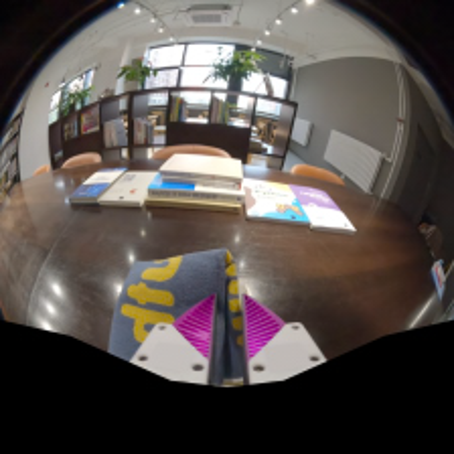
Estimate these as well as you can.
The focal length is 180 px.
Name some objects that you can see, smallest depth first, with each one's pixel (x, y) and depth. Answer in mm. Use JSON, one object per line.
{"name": "book", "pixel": [157, 189], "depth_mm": 429}
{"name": "book", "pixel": [155, 201], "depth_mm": 440}
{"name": "book", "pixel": [98, 185], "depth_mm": 457}
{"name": "book", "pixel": [181, 167], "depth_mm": 466}
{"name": "book", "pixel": [130, 189], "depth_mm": 474}
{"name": "book", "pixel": [323, 213], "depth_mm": 515}
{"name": "book", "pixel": [264, 201], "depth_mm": 521}
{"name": "orange chair", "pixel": [189, 148], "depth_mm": 815}
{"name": "orange chair", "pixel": [319, 173], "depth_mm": 877}
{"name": "white radiator", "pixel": [357, 161], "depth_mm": 2114}
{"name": "dark wooden bookshelf", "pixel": [153, 104], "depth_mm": 4199}

